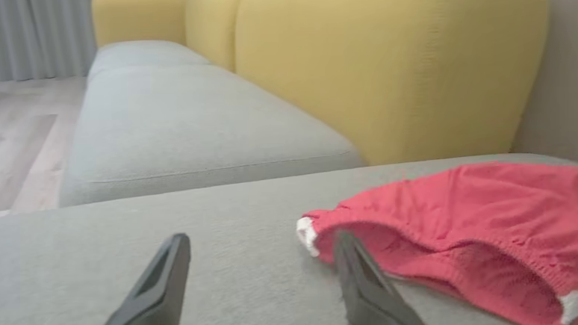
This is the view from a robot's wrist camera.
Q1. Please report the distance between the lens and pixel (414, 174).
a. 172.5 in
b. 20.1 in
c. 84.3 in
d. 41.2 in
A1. b

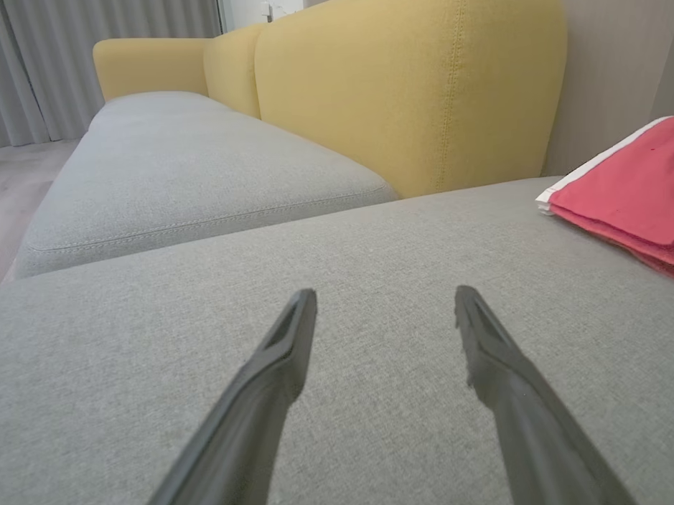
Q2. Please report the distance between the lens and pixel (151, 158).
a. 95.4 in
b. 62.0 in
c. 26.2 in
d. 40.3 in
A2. c

